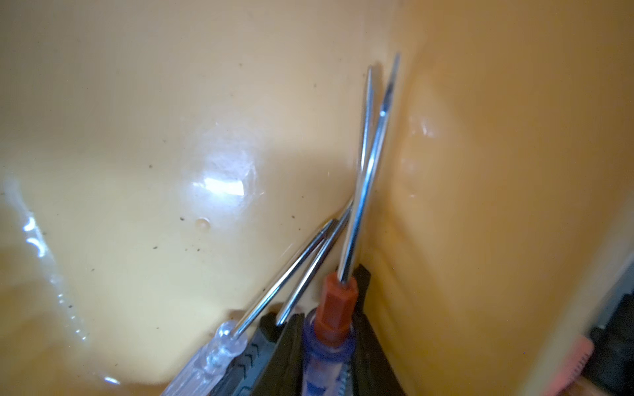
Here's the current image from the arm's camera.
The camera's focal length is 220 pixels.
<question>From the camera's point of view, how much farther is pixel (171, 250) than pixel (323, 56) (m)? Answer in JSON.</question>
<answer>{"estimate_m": 0.020}</answer>
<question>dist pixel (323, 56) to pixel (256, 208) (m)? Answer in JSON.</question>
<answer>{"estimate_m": 0.060}</answer>
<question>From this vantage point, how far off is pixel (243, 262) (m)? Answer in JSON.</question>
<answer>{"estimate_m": 0.103}</answer>
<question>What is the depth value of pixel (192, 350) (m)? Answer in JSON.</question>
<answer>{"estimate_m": 0.114}</answer>
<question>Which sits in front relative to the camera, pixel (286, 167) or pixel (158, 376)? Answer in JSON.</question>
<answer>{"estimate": "pixel (286, 167)"}</answer>
